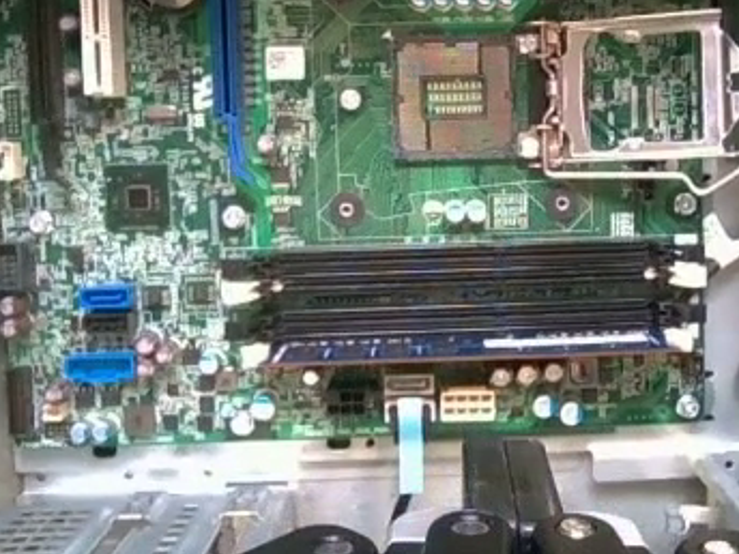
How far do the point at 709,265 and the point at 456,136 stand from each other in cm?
10.0

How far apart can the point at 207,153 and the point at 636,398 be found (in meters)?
0.17

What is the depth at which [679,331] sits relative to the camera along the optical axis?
0.920ft

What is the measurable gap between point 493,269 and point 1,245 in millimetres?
166

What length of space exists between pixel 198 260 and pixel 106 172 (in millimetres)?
44

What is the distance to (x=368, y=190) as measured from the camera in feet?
0.97

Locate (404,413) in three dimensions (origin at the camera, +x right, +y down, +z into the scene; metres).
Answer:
(0.012, 0.044, 0.283)

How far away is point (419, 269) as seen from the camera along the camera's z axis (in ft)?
0.96

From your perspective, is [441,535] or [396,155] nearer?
[441,535]

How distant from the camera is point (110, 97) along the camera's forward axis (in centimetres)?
29.6

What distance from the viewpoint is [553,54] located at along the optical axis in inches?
11.02

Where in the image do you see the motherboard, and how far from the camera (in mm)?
[379,1], 286 mm

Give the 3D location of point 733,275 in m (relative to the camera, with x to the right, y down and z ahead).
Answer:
(0.133, 0.000, 0.301)

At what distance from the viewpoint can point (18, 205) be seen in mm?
303

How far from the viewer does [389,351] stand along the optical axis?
28.2 centimetres

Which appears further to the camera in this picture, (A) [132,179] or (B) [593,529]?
(A) [132,179]

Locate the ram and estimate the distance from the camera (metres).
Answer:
(475, 348), 0.277 metres

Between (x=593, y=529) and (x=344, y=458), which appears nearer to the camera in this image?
(x=593, y=529)

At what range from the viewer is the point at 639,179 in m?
0.28
